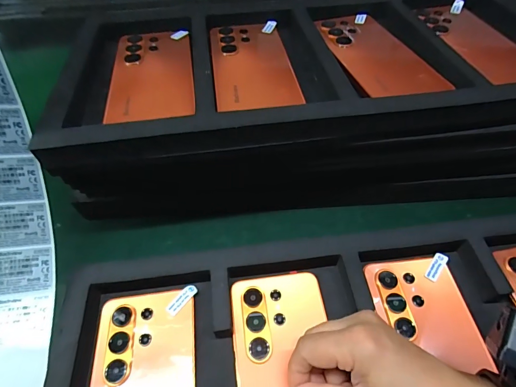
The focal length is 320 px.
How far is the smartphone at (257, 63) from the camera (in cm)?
31.7
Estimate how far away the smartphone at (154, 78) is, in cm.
31.1
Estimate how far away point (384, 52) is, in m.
0.320
